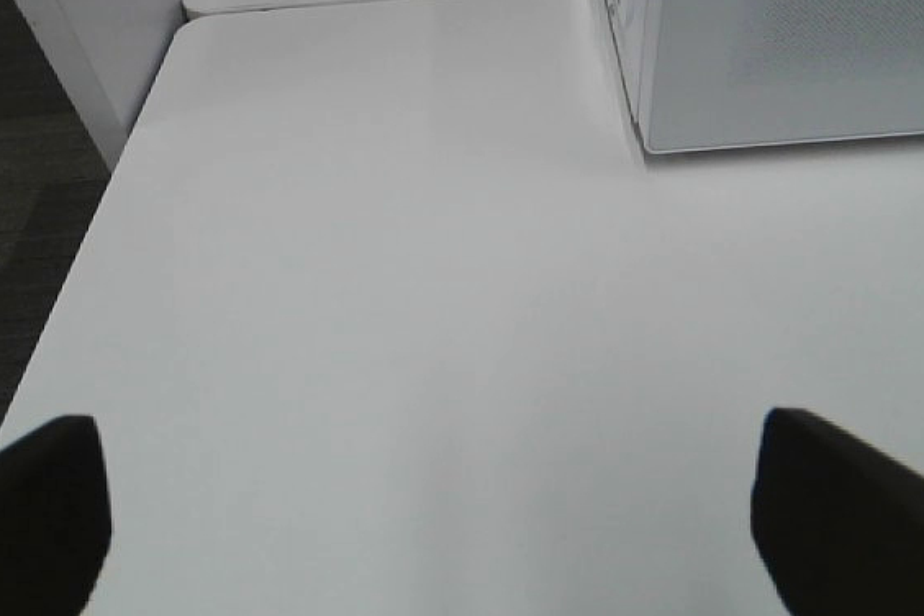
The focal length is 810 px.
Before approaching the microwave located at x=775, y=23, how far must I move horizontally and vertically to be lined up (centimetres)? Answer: right 18.9 and up 3.6
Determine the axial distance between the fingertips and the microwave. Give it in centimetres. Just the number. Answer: 34.9
